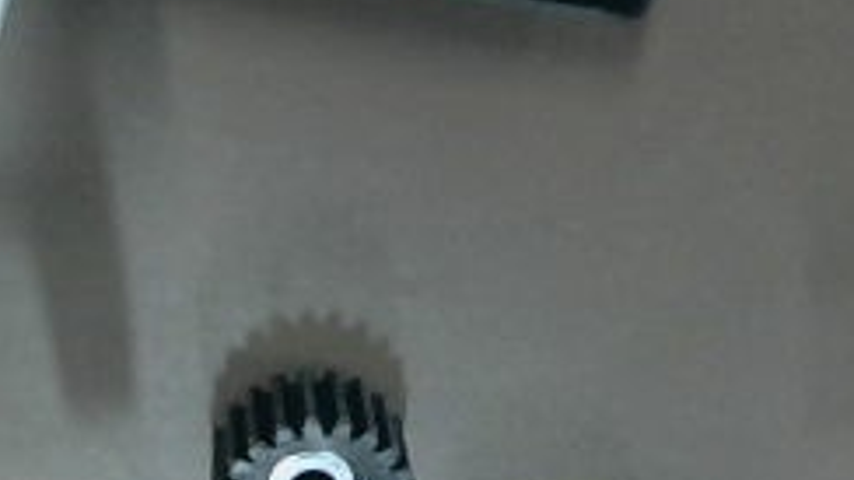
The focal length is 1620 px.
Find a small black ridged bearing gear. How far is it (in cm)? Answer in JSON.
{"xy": [306, 464], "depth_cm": 18.7}
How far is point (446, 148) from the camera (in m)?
0.182
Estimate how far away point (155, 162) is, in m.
0.178
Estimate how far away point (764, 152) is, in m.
0.187
